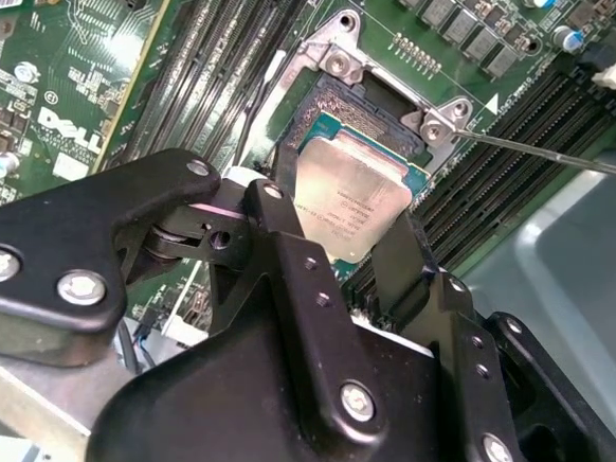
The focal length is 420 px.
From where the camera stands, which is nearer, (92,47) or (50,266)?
(50,266)

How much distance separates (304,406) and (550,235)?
16.5 cm

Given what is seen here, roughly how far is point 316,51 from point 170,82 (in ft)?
0.18

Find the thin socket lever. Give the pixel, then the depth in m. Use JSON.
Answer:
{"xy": [545, 152], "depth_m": 0.123}

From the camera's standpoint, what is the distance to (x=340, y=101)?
6.40 inches

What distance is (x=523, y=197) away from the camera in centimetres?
18.3

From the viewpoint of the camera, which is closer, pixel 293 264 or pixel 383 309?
pixel 293 264

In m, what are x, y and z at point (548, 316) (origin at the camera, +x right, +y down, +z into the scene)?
(0.095, 0.034, 0.164)

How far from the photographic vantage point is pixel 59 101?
0.17 metres

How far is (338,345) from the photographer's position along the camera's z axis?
7.0cm

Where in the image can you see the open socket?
(339,108)

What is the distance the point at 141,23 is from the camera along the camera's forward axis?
0.15m

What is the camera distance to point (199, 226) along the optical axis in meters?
0.10

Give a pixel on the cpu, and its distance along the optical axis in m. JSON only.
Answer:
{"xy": [360, 194], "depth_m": 0.146}

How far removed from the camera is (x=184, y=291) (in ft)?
0.73

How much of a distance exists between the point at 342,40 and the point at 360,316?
12.6 cm

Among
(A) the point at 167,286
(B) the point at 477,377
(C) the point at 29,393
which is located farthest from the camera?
(A) the point at 167,286

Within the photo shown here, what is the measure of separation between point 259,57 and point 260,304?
4.17 inches

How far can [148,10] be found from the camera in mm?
149

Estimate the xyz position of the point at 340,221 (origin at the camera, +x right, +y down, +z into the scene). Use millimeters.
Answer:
(12, -3, 152)
